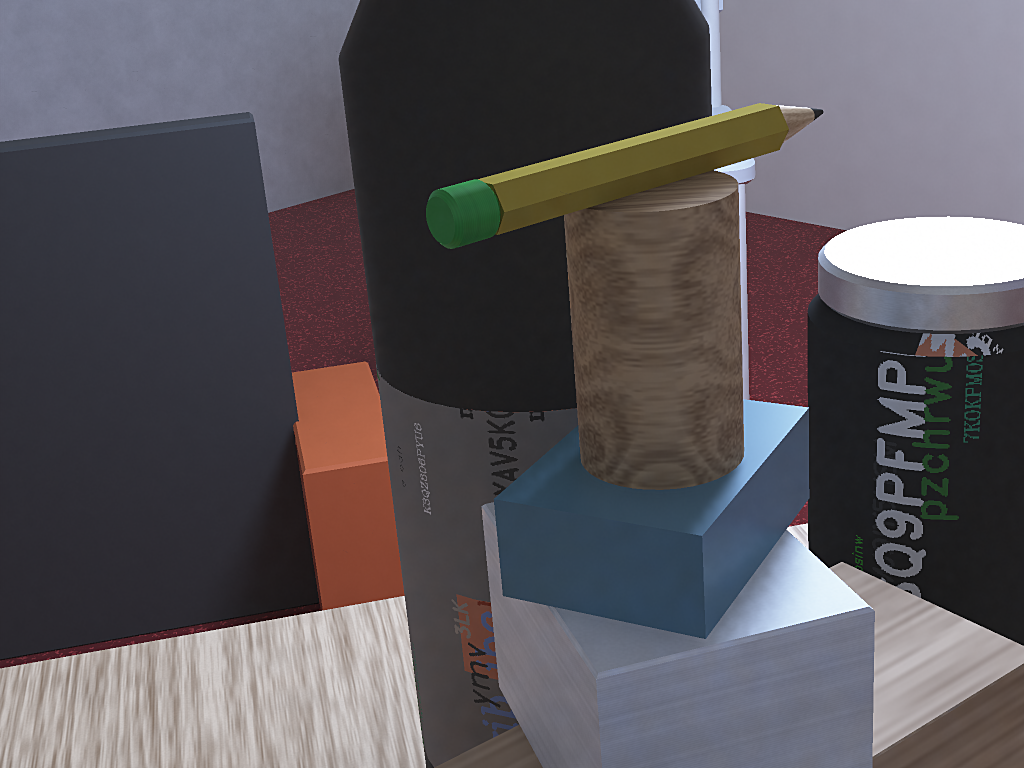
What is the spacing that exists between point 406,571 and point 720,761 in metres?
0.13

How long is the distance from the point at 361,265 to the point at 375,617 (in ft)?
8.86

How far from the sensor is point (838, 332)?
44.4 cm

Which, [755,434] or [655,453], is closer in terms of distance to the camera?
[655,453]

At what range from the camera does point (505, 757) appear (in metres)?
0.31

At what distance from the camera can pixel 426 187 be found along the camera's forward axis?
1.046ft

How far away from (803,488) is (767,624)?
0.156 feet

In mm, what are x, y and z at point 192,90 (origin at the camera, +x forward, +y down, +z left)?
(3488, -709, 772)

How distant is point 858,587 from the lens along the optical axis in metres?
0.36

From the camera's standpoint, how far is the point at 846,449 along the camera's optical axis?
0.45 m

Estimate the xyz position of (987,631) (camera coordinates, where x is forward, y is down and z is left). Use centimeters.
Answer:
(34.1, 5.9, -11.2)

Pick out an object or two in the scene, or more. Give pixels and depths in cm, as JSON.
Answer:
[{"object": "jar", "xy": [922, 412], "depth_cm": 43.1}, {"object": "pencil", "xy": [608, 172], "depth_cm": 25.1}]

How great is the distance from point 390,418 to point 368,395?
1459mm

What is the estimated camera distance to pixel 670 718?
260 mm

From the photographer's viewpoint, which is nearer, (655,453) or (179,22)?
(655,453)

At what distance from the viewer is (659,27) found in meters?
0.31

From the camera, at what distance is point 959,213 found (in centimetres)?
294.1

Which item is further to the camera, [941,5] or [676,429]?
[941,5]
